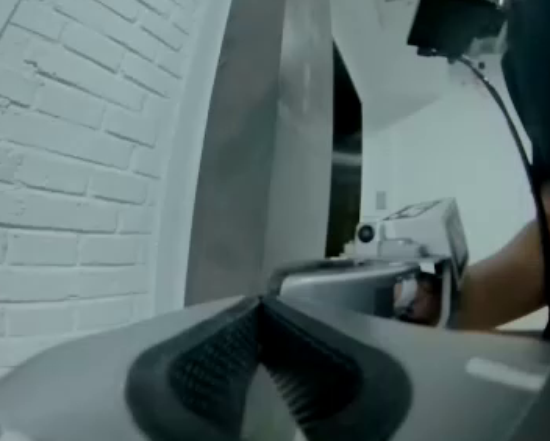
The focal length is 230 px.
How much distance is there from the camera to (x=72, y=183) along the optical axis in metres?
0.33

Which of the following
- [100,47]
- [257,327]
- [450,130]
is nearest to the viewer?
[257,327]

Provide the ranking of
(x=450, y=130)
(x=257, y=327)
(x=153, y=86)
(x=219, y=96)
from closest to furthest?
(x=257, y=327)
(x=153, y=86)
(x=219, y=96)
(x=450, y=130)

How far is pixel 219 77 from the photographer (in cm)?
53.5

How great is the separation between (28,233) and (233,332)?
423 millimetres

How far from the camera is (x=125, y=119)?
393 mm

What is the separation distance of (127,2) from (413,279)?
2.234 feet

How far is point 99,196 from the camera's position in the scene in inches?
14.72

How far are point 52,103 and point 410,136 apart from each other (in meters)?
3.35

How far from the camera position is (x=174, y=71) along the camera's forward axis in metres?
0.47

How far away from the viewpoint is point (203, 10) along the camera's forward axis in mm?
500

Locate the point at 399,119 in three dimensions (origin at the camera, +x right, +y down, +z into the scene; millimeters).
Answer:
(1673, -1270, 2791)

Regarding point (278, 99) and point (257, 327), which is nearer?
point (257, 327)

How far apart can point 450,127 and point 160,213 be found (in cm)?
332.2

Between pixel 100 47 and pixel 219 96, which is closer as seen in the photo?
pixel 100 47

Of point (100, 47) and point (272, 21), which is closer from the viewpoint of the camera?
point (100, 47)

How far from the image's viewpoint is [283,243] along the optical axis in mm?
523

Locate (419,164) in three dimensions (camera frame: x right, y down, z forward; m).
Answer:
(1.794, -0.629, 2.669)

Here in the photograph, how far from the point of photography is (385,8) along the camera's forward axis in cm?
129.9

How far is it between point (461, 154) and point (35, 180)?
3467 millimetres

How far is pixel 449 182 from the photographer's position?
97.82 inches

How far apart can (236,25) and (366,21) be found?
164.0 centimetres

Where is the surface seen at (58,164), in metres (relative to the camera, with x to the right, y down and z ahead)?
(-0.371, -0.084, 0.299)
